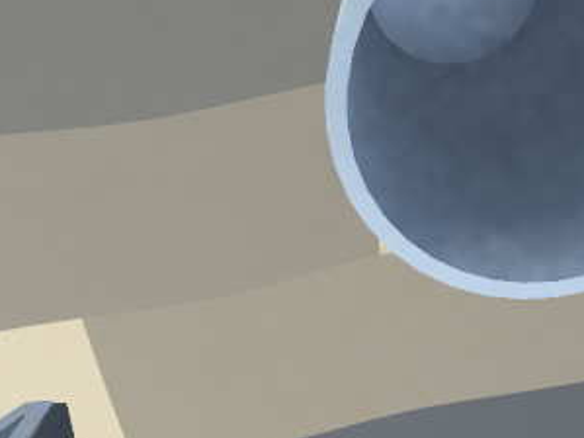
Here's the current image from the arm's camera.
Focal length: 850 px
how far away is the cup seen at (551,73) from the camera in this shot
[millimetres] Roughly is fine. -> 178 mm.
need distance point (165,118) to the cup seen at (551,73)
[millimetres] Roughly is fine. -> 93 mm.
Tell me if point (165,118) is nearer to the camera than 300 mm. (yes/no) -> Yes.
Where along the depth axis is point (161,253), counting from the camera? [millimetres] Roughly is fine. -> 230 mm.
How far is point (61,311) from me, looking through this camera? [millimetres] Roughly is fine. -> 238 mm.
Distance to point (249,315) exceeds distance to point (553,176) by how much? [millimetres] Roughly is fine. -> 85 mm.
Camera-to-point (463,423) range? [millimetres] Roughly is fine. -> 259 mm.
